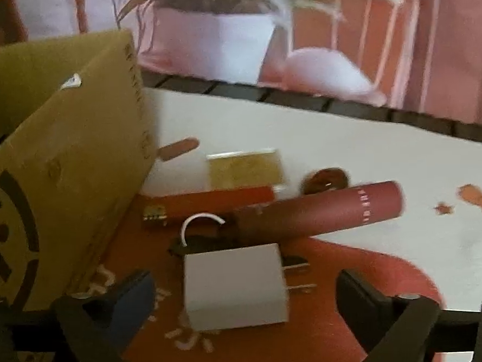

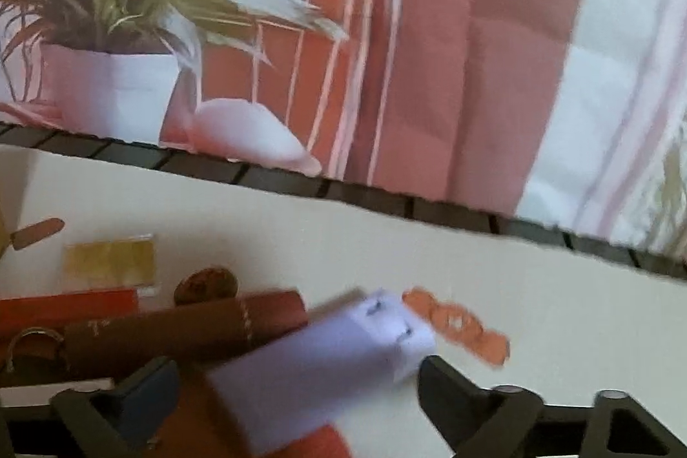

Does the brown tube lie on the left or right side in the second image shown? Left.
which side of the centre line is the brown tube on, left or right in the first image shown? Right.
